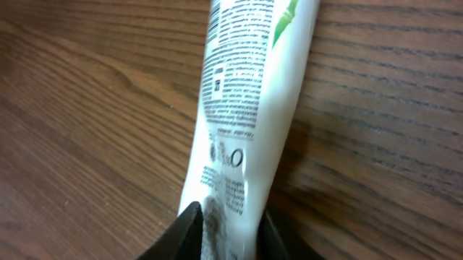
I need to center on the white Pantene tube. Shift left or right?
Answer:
Right
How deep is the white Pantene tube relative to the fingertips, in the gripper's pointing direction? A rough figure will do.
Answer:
Approximately 31 mm
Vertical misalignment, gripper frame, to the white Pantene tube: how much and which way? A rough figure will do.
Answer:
68 mm up
